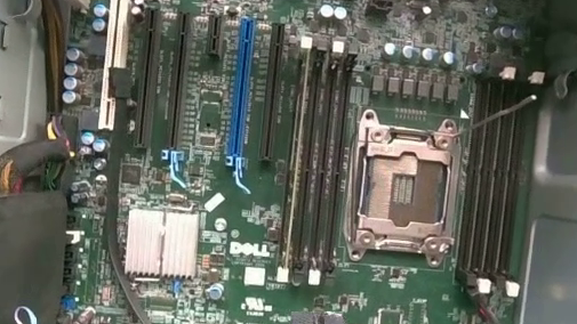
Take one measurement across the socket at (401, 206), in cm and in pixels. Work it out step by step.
True span: about 8.3 cm
Opposite edges: (397, 251), (409, 128)
Span in the image = sqrt((409 - 397)^2 + (251 - 128)^2) = 124 px
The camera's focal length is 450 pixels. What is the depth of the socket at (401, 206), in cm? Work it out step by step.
Depth = focal length * true span / span in the image = 450 * 8.3 / 124 = 30.1 cm
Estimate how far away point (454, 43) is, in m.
0.306
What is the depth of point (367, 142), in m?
0.300
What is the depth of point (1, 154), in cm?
23.8
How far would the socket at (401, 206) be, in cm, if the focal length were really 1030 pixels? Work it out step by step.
Depth = focal length * true span / span in the image = 1030 * 8.3 / 124 = 68.9 cm
